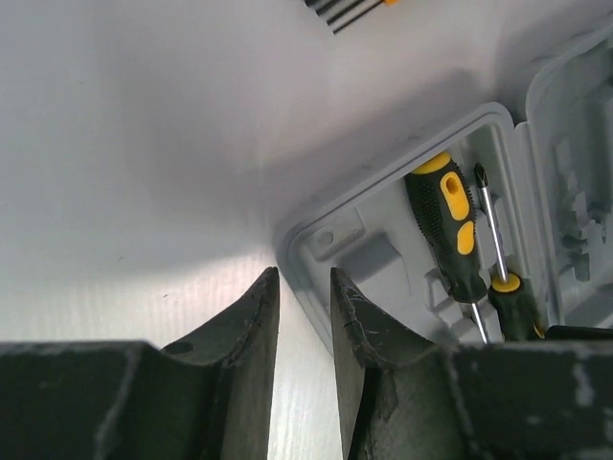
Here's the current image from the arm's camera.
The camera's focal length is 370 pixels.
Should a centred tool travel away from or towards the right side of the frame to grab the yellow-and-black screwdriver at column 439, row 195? Towards
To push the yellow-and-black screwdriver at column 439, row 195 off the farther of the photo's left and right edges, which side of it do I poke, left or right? Right
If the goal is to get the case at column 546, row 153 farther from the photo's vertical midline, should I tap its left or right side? Left
